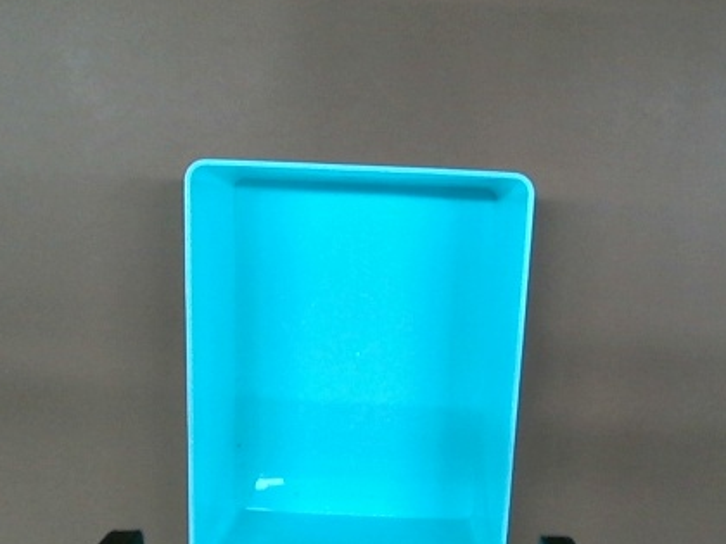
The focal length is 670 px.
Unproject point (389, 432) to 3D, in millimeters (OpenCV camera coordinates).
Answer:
(24, 142, 584)

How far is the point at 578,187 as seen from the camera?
55.4cm

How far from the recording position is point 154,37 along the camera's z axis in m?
0.559

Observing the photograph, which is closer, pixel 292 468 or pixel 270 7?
pixel 270 7

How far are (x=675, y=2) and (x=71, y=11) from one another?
487 millimetres

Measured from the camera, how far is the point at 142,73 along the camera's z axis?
0.563m

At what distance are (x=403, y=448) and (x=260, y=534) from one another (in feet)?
0.469

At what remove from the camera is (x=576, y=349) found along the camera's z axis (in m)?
0.570

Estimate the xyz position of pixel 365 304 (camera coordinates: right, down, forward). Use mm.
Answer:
(3, 29, 573)

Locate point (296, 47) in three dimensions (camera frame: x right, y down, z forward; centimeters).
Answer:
(-5.3, -18.2, 55.4)

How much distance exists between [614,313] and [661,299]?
0.041m

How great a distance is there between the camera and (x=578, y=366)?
0.571 meters

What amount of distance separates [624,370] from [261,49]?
1.341 feet

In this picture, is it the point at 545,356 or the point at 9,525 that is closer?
the point at 545,356

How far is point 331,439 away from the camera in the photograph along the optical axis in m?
0.588

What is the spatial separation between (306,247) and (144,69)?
19.6 centimetres

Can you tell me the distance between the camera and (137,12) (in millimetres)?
558

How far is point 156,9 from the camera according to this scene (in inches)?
21.90

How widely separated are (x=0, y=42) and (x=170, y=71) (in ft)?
0.461

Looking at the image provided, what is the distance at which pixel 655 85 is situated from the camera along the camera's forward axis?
1.778 feet
